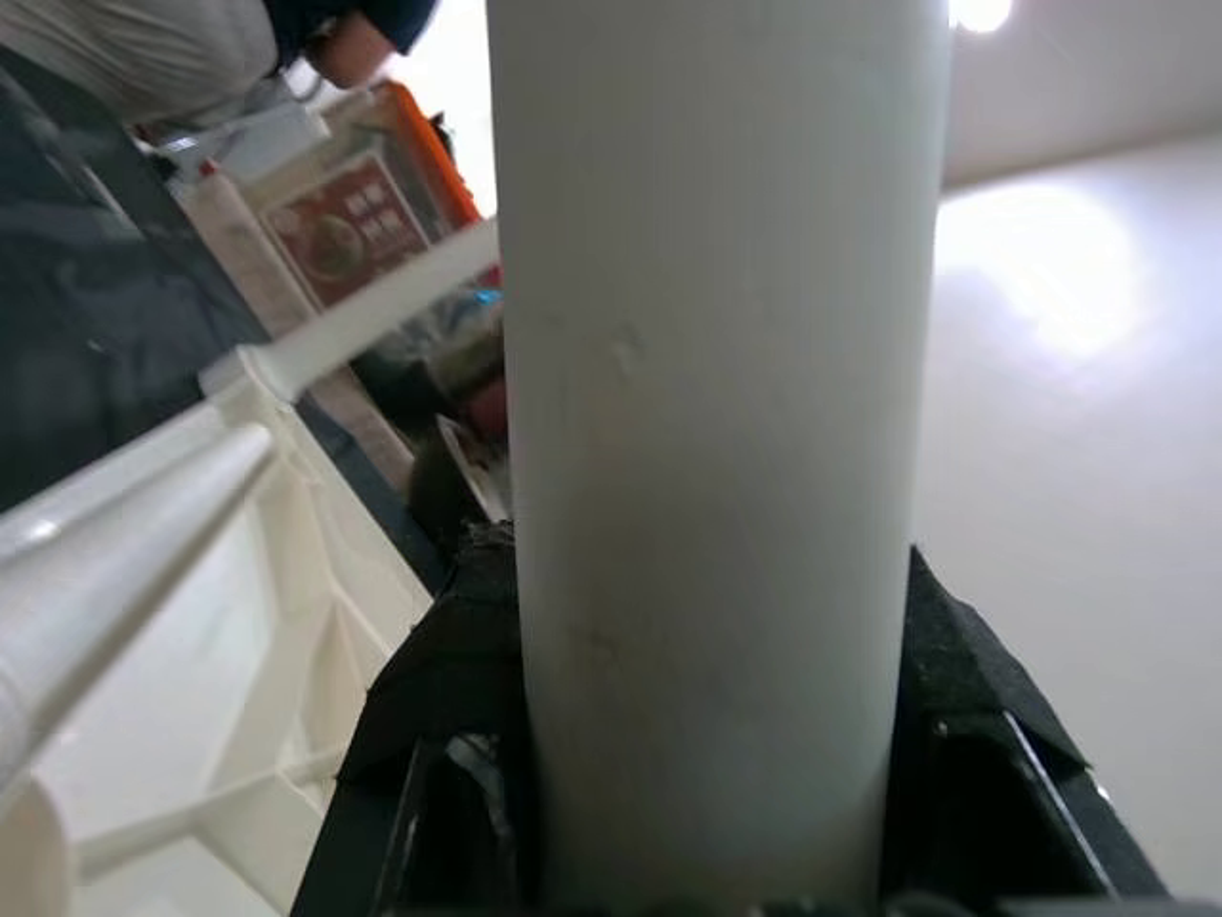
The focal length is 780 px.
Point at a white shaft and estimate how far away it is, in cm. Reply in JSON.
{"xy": [718, 167], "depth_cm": 5.1}
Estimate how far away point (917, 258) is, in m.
0.06
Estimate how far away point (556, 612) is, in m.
0.06
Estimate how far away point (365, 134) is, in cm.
109.7
